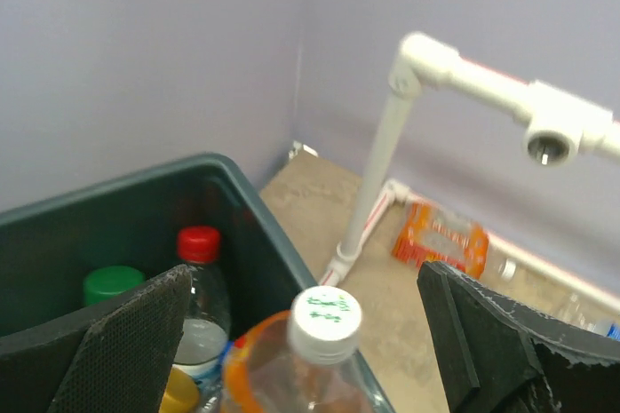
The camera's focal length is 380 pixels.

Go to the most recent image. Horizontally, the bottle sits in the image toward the left.
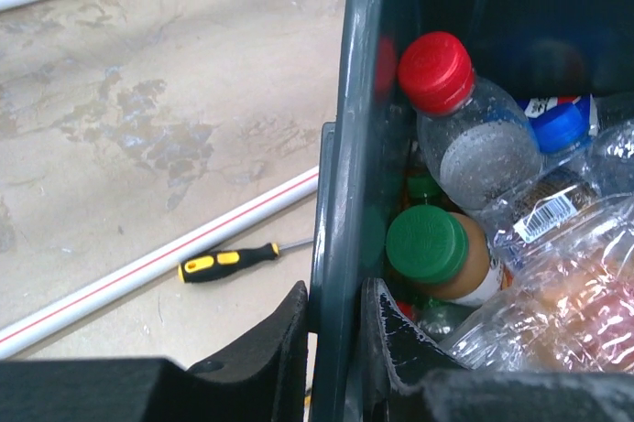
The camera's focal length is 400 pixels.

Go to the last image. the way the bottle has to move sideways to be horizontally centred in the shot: left.
